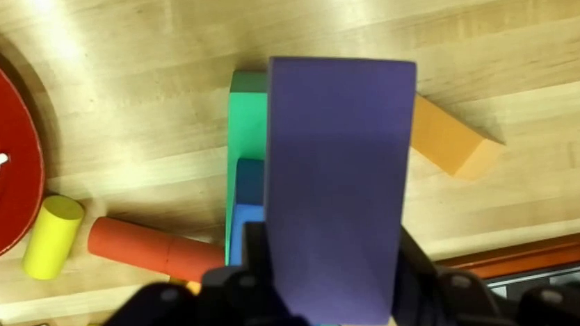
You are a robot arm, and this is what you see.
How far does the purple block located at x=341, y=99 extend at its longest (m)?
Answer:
0.074 m
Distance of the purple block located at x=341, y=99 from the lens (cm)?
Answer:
13.2 cm
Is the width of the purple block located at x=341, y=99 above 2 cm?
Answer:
yep
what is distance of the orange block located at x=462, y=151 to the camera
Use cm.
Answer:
40.0 cm
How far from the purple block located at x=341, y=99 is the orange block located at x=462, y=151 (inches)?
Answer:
12.1 in
